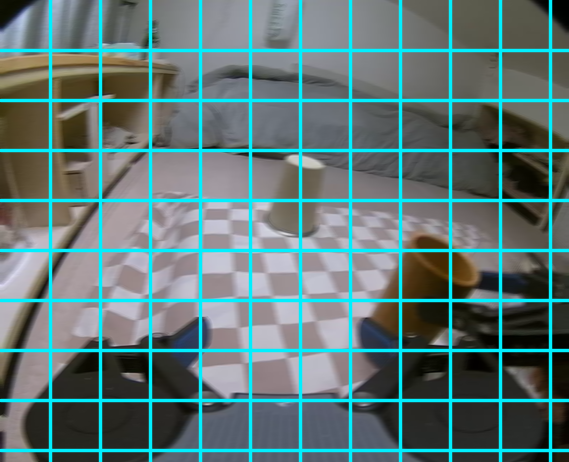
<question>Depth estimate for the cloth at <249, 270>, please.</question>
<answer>It's about 0.310 m away.</answer>
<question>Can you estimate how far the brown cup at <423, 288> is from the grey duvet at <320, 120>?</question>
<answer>That's roughly 0.964 m.</answer>
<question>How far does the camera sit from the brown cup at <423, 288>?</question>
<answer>Somewhere near 0.177 m.</answer>
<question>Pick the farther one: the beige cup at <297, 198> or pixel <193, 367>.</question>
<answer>It's the beige cup at <297, 198>.</answer>
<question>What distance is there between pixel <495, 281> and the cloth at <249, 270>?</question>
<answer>roughly 0.264 m</answer>
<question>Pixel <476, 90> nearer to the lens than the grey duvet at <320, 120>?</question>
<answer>No</answer>
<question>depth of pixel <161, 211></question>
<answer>It's about 0.423 m away.</answer>
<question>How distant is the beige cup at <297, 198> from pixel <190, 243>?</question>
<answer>approx 0.161 m</answer>
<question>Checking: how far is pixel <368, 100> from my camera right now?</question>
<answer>It's about 1.144 m away.</answer>
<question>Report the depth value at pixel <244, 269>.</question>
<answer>That's 0.308 m.</answer>
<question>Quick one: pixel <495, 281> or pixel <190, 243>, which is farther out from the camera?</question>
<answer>Pixel <190, 243>.</answer>
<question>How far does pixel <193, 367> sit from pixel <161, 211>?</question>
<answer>About 0.313 m, straight-line.</answer>
